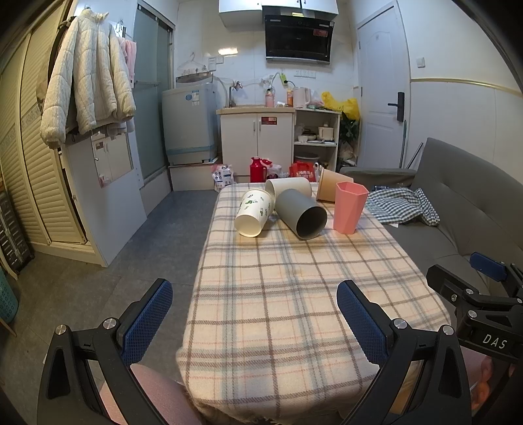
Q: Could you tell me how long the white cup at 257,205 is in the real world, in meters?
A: 0.10 m or so.
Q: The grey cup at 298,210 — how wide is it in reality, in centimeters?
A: Around 7 cm, I'd say.
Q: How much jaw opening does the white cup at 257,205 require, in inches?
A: Best guess: 2 in.
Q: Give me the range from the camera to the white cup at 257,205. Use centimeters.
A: The white cup at 257,205 sits about 38 cm away.
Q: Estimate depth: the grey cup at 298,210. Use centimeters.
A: Depth: 35 cm.
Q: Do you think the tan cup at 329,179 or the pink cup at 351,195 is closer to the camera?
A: Should be the pink cup.
